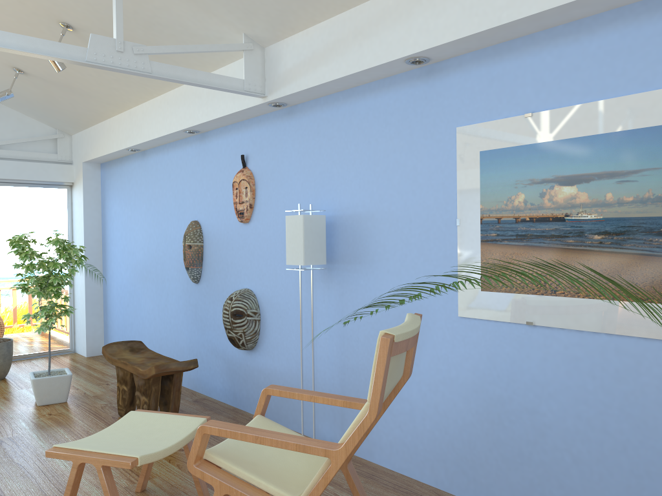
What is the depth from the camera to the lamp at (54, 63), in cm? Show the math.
Edge pixels: (64, 22), (55, 71)
Physical size parallel to the image plane ≈ 36.2 cm
Size in pixels = √((64 − 55)² + (71 − 22)²) = 50 px
Focal length ≈ 570 px
Depth = focal length × physical size ÷ size in pixels = 570 × 36.2 ÷ 50 = 412.7 cm
